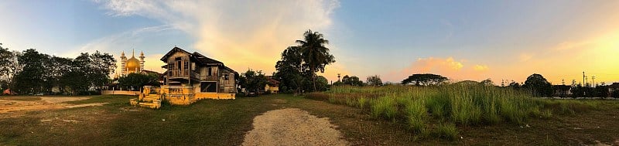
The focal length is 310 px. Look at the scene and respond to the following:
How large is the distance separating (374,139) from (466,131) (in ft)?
9.48

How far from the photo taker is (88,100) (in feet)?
83.9

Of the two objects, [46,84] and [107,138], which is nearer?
[107,138]

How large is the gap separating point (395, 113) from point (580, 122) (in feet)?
19.6

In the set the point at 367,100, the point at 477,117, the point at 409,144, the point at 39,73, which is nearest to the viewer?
the point at 409,144

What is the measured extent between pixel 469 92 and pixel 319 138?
7.26 m

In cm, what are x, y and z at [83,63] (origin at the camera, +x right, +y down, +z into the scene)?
(-3800, -156, 5150)

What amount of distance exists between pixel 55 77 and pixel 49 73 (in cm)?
99

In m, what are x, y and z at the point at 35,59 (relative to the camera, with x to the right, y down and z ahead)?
(-42.56, -2.17, 47.72)

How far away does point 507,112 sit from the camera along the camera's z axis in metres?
10.3

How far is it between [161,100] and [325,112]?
33.8 ft

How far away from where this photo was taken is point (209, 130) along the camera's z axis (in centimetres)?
1012

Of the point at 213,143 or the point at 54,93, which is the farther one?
the point at 54,93

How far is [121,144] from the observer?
26.3 ft

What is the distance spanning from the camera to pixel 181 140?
8.48 metres

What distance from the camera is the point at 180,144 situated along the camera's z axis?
8.16m

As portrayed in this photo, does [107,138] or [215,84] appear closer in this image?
[107,138]

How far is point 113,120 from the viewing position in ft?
39.1

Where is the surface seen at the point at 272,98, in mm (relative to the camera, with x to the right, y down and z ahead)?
(-3717, 2582, 31016)

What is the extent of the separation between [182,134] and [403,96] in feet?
36.8

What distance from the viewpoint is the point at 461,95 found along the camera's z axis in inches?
469

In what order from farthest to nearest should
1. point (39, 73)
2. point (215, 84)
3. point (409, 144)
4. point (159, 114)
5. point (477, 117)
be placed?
point (39, 73) → point (215, 84) → point (159, 114) → point (477, 117) → point (409, 144)

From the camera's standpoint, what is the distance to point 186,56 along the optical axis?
98.4 ft
